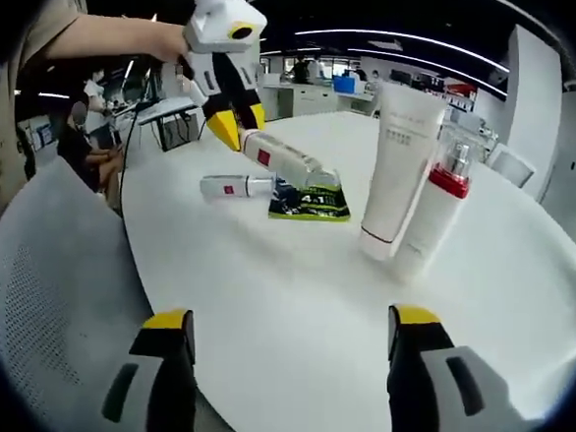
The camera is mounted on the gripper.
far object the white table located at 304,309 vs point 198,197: point 198,197
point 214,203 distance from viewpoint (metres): 0.316
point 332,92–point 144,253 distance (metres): 2.774
